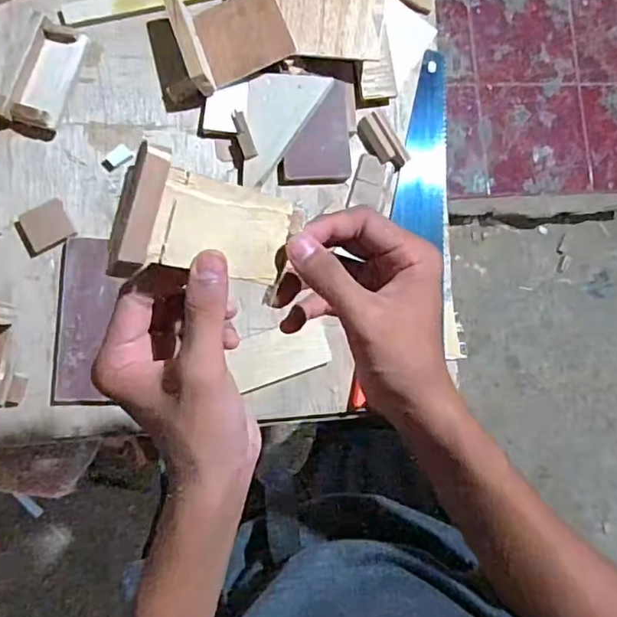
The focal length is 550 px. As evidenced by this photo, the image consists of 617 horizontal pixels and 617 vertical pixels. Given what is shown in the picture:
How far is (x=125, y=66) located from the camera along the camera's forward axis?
683 millimetres

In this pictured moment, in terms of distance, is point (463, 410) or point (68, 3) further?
point (68, 3)

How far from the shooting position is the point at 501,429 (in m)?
1.55

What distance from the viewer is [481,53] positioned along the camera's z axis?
141.6cm

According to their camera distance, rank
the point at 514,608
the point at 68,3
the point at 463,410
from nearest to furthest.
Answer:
the point at 463,410, the point at 514,608, the point at 68,3

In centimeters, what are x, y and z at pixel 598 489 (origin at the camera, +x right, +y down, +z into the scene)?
(79.3, 48.8, 156.4)

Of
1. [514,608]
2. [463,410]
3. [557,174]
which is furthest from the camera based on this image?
[557,174]

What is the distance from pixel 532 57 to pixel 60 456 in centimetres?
147.0

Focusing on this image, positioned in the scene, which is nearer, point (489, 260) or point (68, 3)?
point (68, 3)

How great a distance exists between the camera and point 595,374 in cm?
157.4

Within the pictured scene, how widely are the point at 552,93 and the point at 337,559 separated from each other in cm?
145.0

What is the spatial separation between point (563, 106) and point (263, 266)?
57.29 inches

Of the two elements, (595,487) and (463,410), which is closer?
(463,410)

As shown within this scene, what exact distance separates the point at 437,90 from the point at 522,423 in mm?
1068

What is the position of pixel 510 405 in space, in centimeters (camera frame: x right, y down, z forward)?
(55.3, 25.8, 153.6)

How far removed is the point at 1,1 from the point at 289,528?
69.7cm

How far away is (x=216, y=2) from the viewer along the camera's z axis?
0.69m

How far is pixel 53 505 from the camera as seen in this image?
1.37 meters

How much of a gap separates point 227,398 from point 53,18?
61.9 cm

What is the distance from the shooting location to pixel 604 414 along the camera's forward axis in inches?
61.75

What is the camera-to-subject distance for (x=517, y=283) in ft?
5.03

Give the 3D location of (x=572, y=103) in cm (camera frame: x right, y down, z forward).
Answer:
(72.7, -56.4, 146.1)

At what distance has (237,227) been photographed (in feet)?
0.97
